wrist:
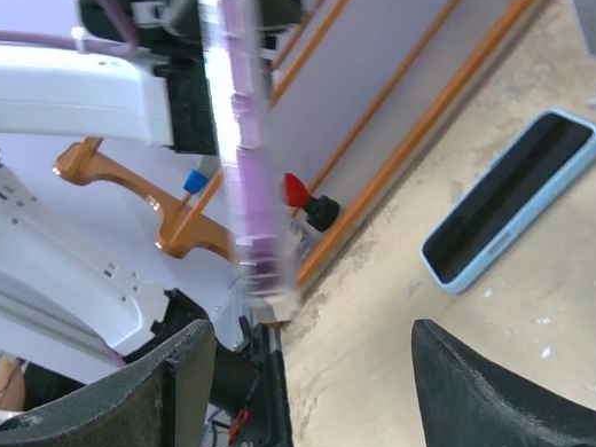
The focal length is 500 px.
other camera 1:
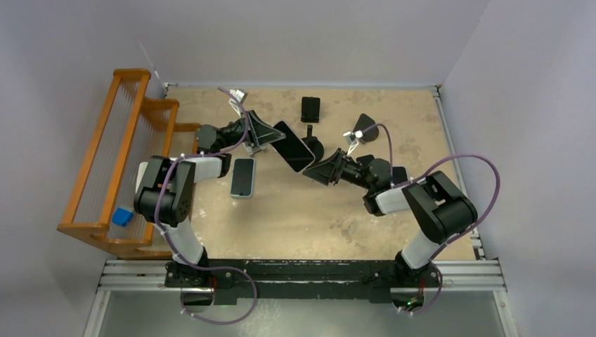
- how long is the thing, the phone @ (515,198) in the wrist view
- 5.9 inches
